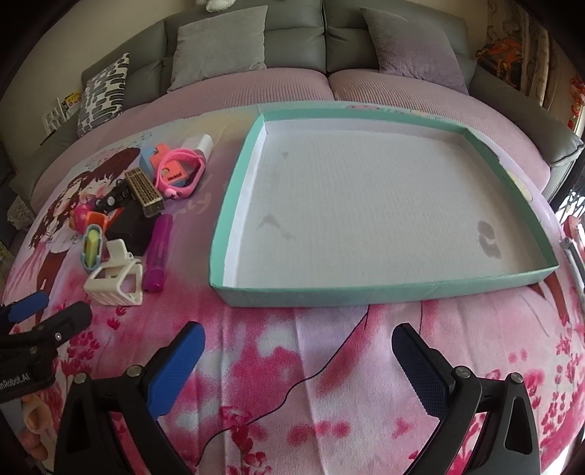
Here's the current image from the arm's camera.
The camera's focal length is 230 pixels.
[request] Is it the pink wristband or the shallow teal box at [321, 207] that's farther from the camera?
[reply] It's the pink wristband.
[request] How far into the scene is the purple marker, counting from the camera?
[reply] I'd say 14.7 centimetres.
